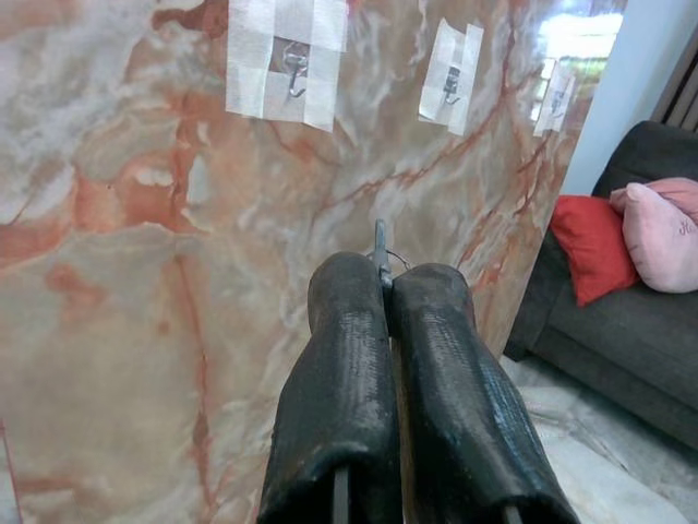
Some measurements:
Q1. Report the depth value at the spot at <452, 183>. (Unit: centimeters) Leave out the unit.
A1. 53.5

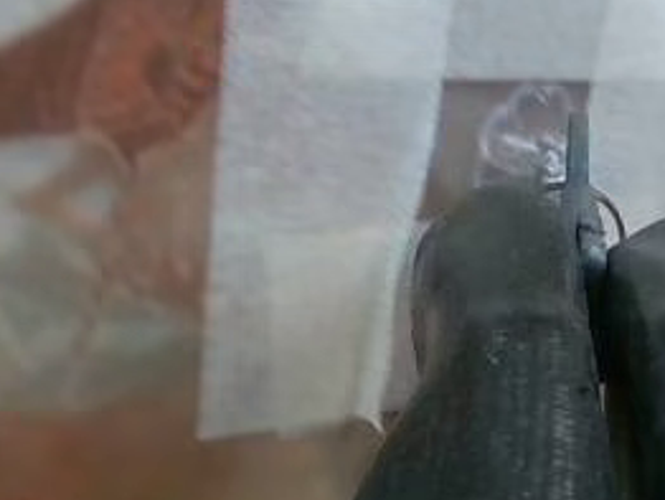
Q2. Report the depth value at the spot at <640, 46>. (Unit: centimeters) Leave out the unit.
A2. 16.8

